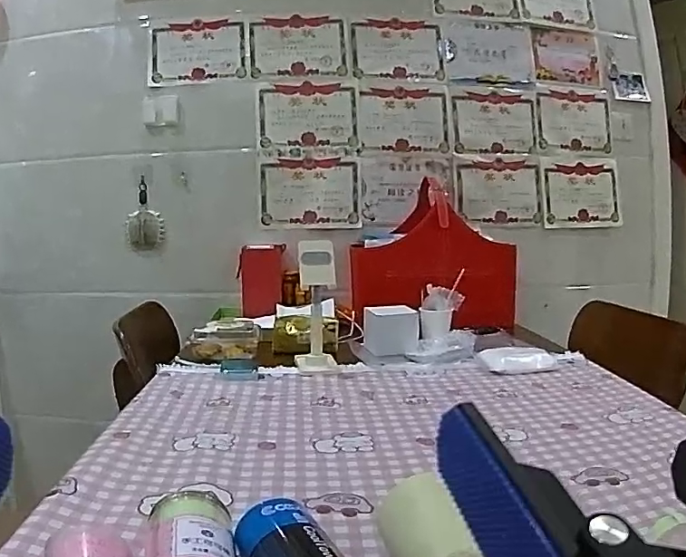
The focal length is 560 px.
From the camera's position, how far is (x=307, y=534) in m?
0.364

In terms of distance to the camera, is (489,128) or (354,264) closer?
(354,264)

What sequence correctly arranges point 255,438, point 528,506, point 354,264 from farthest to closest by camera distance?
point 354,264 > point 255,438 > point 528,506

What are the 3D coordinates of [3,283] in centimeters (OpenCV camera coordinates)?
(-100.4, 2.0, 144.5)

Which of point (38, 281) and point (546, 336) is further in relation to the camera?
point (546, 336)

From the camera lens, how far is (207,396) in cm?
85.0

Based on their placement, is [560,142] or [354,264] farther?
[560,142]

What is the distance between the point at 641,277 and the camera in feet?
5.326

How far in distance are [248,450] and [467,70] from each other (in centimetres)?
126.2

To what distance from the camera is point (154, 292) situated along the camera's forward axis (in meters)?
1.492

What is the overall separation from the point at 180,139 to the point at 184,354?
66.5 centimetres

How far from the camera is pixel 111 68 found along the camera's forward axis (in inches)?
55.66

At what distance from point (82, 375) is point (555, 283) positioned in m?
1.425

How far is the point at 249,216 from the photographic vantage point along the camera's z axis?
1494 mm

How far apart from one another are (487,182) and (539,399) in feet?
2.792

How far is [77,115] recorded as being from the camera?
4.654 ft

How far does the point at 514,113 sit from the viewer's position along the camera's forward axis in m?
1.531

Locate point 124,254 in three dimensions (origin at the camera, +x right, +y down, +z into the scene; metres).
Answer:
(-0.605, -0.067, 1.473)

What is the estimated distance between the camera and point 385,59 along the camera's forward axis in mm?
1482

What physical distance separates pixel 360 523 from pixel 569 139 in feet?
4.604

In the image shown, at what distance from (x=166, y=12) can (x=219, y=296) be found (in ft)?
2.738

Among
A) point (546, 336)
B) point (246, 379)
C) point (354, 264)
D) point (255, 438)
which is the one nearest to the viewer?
point (255, 438)

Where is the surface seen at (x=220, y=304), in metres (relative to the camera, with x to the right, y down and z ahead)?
(-0.335, 0.073, 1.511)
